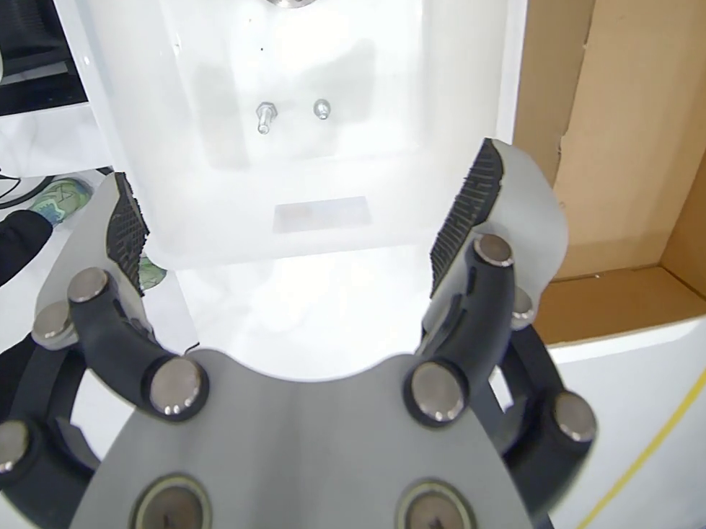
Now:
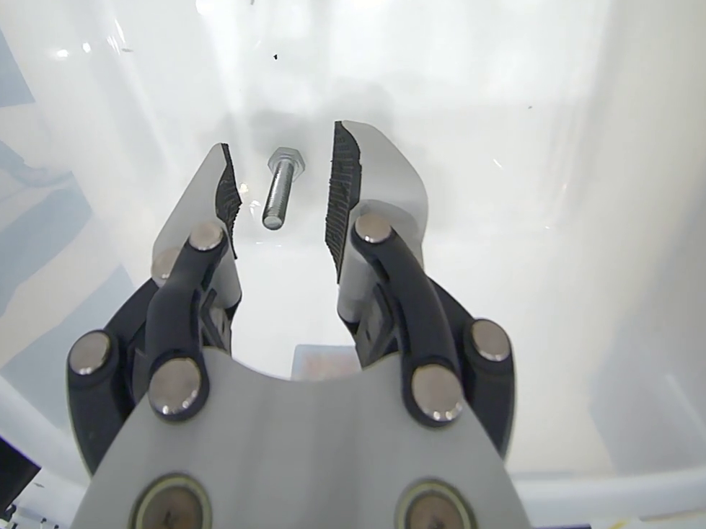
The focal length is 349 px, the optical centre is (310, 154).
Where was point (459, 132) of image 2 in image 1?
[360, 90]
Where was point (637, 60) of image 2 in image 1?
[442, 50]
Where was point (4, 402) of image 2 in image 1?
[139, 197]
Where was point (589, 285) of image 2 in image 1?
[449, 188]
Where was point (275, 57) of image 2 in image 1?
[261, 49]
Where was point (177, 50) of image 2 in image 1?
[206, 45]
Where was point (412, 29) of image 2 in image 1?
[331, 35]
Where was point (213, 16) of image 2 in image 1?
[229, 27]
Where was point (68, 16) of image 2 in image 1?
[144, 25]
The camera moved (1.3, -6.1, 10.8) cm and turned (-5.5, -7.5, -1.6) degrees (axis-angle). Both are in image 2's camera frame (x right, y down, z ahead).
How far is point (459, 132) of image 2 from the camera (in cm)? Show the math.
In image 1: (360, 90)
Lens distortion: small
With the camera's turn undone = (360, 90) rotated by (5.5, 7.5, 1.6) degrees = (412, 54)
Shift in y = 54 − 132 = -78 px
Pixels from centre = 54 − 154 = -100 px
Depth = (focal length × move down − pixels from centre × move ahead) / shift = (349 × (-6.1) − (-100) × 10.8) / (-78) = (-2128.9 − (-1080)) / (-78) = -1048.9 / (-78) = 13.4 cm
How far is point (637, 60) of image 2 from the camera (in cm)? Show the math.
In image 1: (442, 50)
Lens distortion: too large to triangulate
Depth by eye ≈ 11.2 cm
